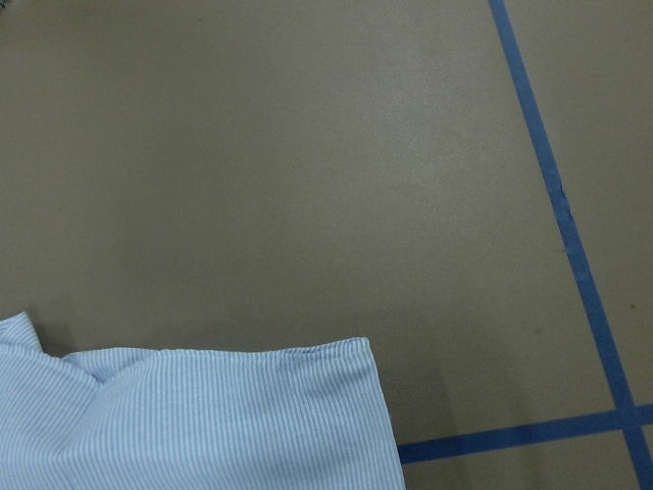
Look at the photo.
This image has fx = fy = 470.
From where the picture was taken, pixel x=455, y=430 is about 25.9 centimetres away.
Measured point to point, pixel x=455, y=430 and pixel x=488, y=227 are 12.0 centimetres apart.
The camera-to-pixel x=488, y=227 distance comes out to 28.9 centimetres.
